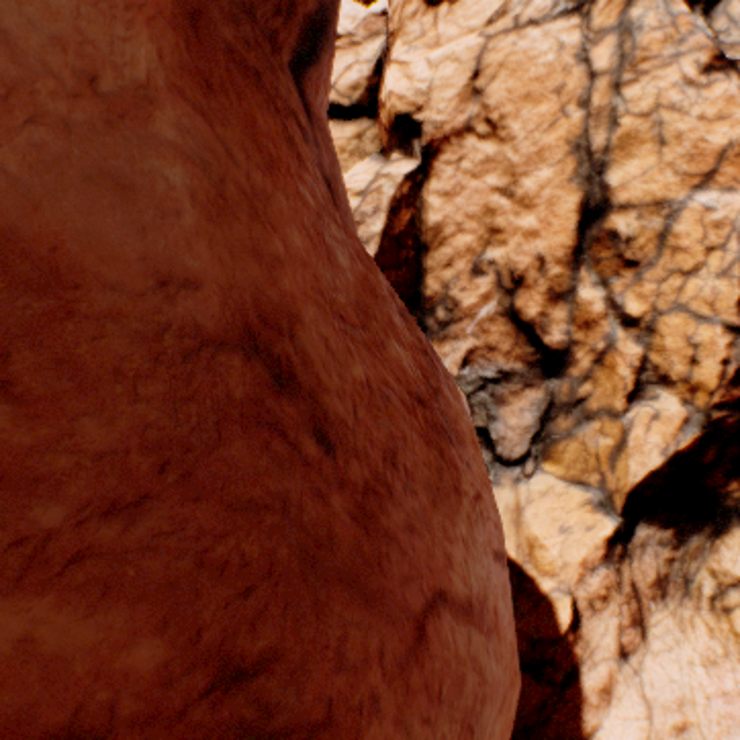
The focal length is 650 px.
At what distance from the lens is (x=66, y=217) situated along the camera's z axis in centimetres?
158

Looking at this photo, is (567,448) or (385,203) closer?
(567,448)

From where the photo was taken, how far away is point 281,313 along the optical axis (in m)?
2.20

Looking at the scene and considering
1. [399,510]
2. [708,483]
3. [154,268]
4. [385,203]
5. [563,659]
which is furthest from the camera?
[385,203]

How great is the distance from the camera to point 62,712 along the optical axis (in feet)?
4.69

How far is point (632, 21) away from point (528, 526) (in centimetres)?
1429

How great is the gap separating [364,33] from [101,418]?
29.3 meters

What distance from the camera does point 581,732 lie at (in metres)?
14.1

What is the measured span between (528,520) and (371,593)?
54.3 ft

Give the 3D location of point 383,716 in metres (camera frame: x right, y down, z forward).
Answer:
(0.05, 1.08, 2.08)

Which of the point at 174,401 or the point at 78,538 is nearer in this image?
the point at 78,538

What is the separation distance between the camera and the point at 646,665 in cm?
1559

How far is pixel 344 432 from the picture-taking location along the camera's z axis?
2378 mm

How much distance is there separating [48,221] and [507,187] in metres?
19.1

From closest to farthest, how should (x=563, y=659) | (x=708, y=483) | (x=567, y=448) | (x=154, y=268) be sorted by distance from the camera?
(x=154, y=268)
(x=563, y=659)
(x=708, y=483)
(x=567, y=448)

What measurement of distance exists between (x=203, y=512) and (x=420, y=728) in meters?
1.24

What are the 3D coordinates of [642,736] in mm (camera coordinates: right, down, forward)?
(6033, 8032, 14203)

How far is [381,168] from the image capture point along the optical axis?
69.4 ft

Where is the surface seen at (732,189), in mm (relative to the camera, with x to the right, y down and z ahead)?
(9368, -4667, 15976)

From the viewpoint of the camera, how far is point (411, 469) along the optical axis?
2.87 metres

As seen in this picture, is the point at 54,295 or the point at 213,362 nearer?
the point at 54,295

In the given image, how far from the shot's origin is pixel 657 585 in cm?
1682

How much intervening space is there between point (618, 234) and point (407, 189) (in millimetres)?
6550
